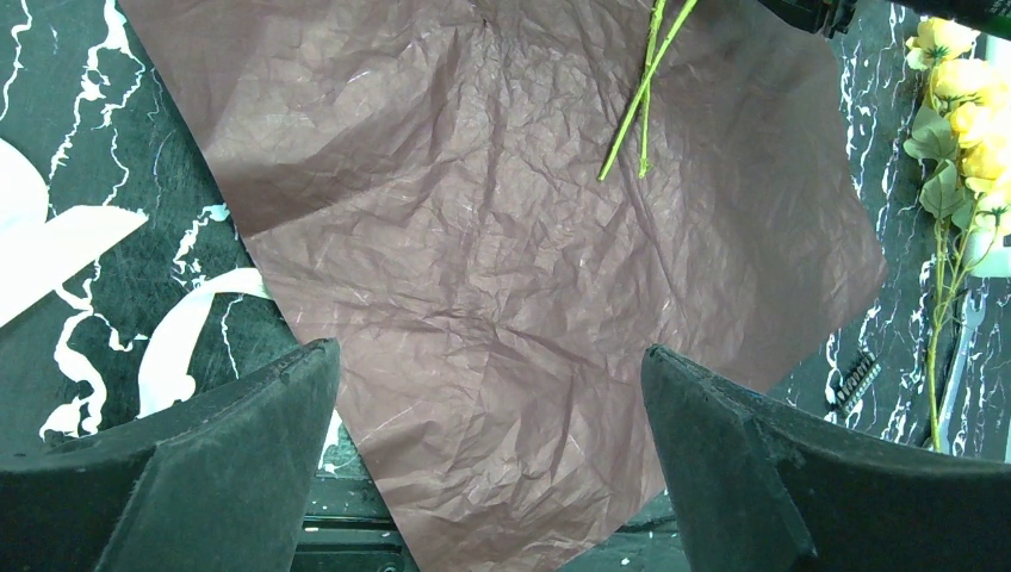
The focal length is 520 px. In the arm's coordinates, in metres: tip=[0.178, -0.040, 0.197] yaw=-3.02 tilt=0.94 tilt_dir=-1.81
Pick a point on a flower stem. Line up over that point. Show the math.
Flower stem: pixel (630, 116)
Spot straight below the gripper: (361, 314)
Offset right in the picture ≈ 0.195 m
Offset up in the picture ≈ 0.144 m
Picture right, in the arm's axes = (cos(yaw), sin(yaw)) = (cos(-3.02), sin(-3.02)) = (-0.993, -0.121)
Picture up, in the arm's axes = (-sin(yaw), cos(yaw)) = (0.121, -0.993)
Move = offset right × picture right + offset up × picture up = 0.195 × (-0.993, -0.121) + 0.144 × (0.121, -0.993) = (-0.176, -0.167) m
Target = tip + move = (0.178, -0.040) + (-0.176, -0.167) = (0.002, -0.207) m
Length of the move = √((-0.176)² + (-0.167)²) = 0.243 m
Lined up already (within 0.02 m)? 0.243 ≥ 0.02, so no
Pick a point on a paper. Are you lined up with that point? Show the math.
Paper: pixel (402, 122)
Spot straight below the gripper: (361, 314)
Offset right in the picture ≈ 0.024 m
Offset up in the picture ≈ 0.119 m
Picture right, in the arm's axes = (cos(yaw), sin(yaw)) = (cos(-3.02), sin(-3.02)) = (-0.993, -0.121)
Picture up, in the arm's axes = (-sin(yaw), cos(yaw)) = (0.121, -0.993)
Move = offset right × picture right + offset up × picture up = 0.024 × (-0.993, -0.121) + 0.119 × (0.121, -0.993) = (-0.009, -0.121) m
Target = tip + move = (0.178, -0.040) + (-0.009, -0.121) = (0.169, -0.161) m
Length of the move = √((-0.009)² + (-0.121)²) = 0.121 m
Lined up (within 0.02 m)? 0.121 ≥ 0.02, so no
